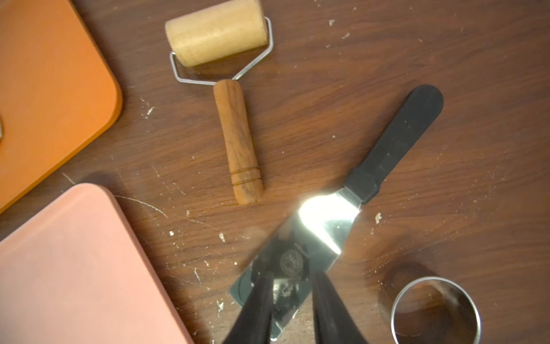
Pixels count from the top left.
Operator: Tell me how far into the scene the point at (248, 142) sits, measured from the camera. (in cm)
Robot: 19.2 centimeters.
Operator: Work out how far the point at (348, 256) is from the camera's viewpoint. (in cm)
Robot: 19.9 centimeters.
Operator: camera to the point at (209, 284) distance pls
(in cm)
Robot: 20.7 centimeters.
Operator: Find the real distance, not the image one, between the point at (348, 256) and the point at (248, 142). (in cm)
Robot: 14.9 centimeters.
Operator: Estimate the camera's range to the point at (197, 268). (in cm)
Robot: 20.9 centimeters.
Operator: Tell me how far into the scene the point at (105, 106) sits, measured from the camera. (in cm)
Robot: 22.4 centimeters.
Operator: How much distance separates the camera from the point at (406, 156), in cm?
Robot: 20.3 centimeters.
Operator: How far is the point at (276, 24) from me, looking through this camera, in cm?
Robot: 22.3 centimeters.
